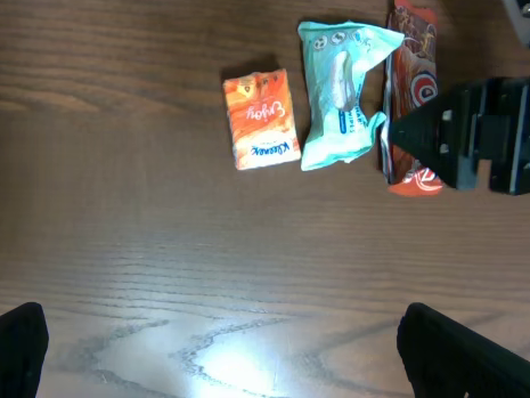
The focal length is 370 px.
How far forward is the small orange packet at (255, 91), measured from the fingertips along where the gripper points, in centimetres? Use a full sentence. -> The axial distance from the jaws to the small orange packet at (255, 91) is 23.0 cm.
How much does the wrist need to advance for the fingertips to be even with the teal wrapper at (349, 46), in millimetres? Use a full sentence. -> Ignoring sideways offset, the teal wrapper at (349, 46) is ahead of the fingertips along the tool axis by 234 mm.
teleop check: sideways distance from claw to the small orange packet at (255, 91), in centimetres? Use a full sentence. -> Measured sideways from the fingers, the position of the small orange packet at (255, 91) is 2.7 cm right.
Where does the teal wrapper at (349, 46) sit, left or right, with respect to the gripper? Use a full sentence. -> The lateral correction needed for the teal wrapper at (349, 46) is to the right.
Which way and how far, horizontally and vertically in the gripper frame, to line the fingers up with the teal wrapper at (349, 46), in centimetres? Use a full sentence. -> To center the teal wrapper at (349, 46) on the tool axis, the gripper moves 9.8 cm right and 4.9 cm up.
